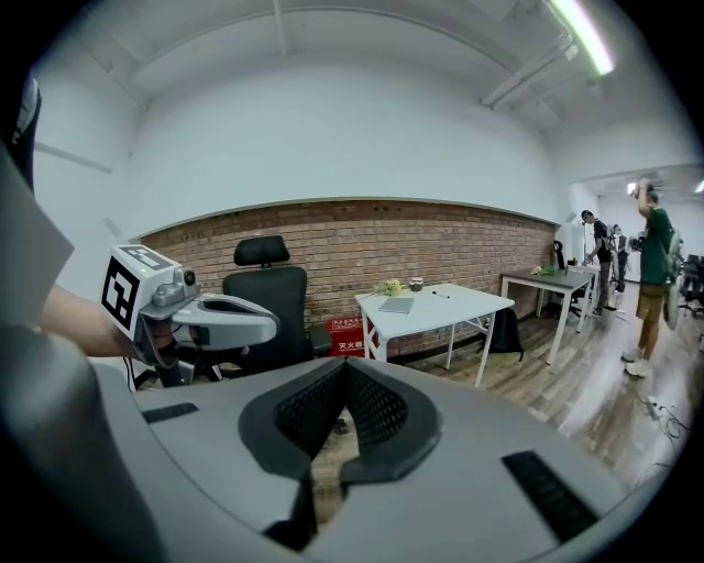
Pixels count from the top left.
Operator: i need the depth for the spot at x=443, y=225
Robot: roughly 1.330 meters
Operator: How far back from the lens is the spot at x=351, y=146?
Robot: roughly 1.017 meters
Operator: Guess how far the spot at x=227, y=167 is from the lens.
Robot: roughly 0.921 meters
Operator: Please report the distance between the lens and the spot at x=358, y=256.
Robot: roughly 1.272 meters
Operator: How far does the camera sit from the spot at x=461, y=165?
Robot: roughly 1.137 meters
Operator: camera to the spot at x=421, y=244 distance pls
Robot: roughly 1.325 meters
Operator: Please determine how far apart the spot at x=351, y=146 and the spot at x=461, y=165 are.
Robot: roughly 0.977 meters
